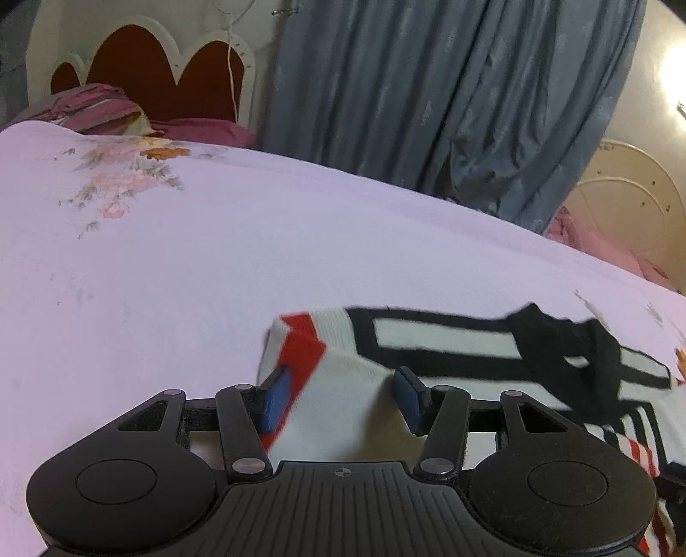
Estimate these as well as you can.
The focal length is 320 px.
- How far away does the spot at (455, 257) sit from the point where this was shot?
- 26.7 centimeters or so.
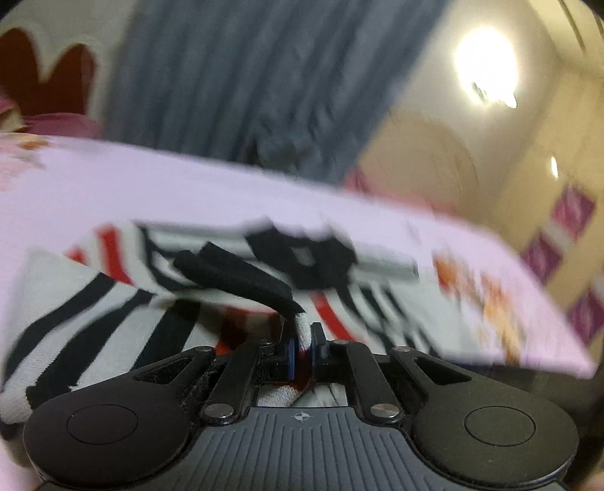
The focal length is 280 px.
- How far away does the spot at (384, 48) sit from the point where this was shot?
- 108.5 centimeters or so.
